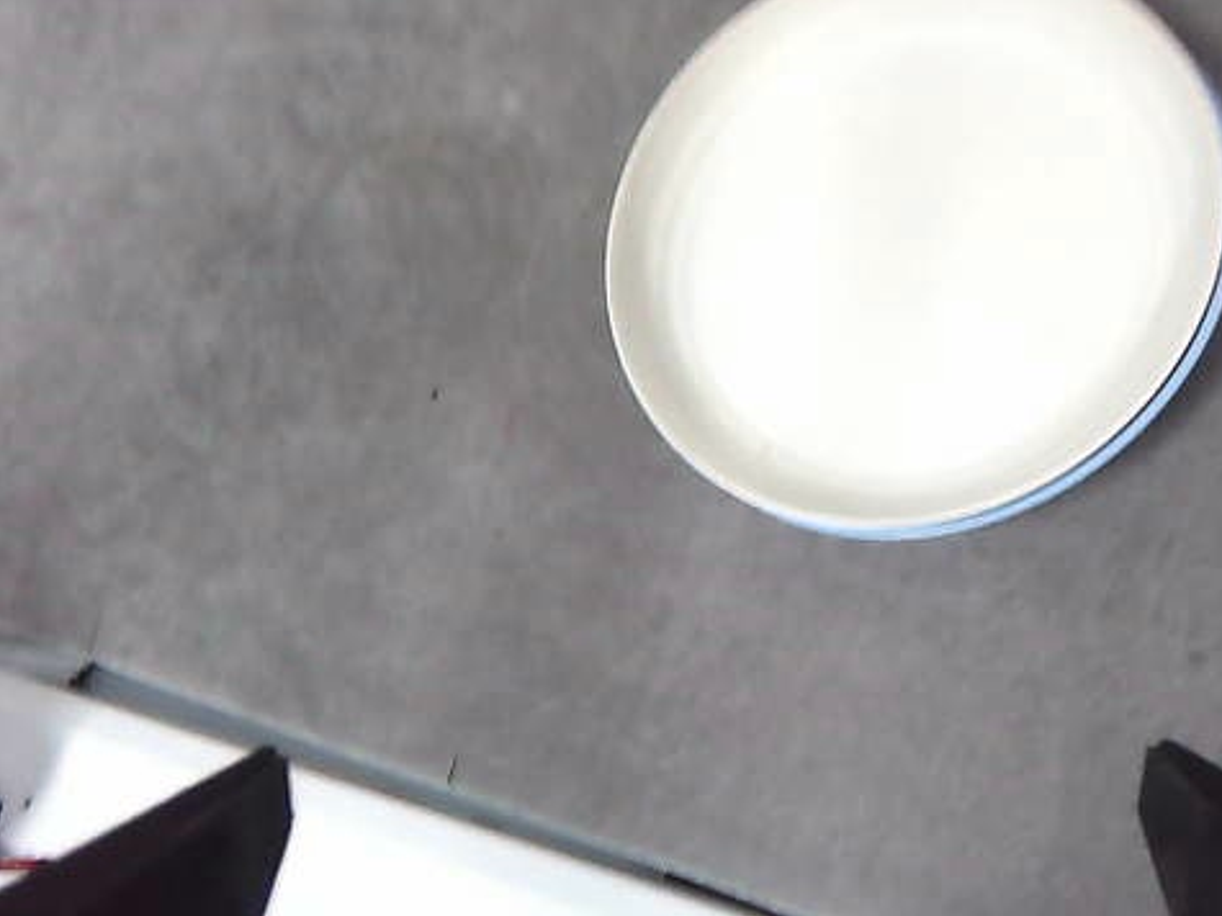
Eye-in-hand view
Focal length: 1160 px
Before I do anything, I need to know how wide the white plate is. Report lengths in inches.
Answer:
8.0 in
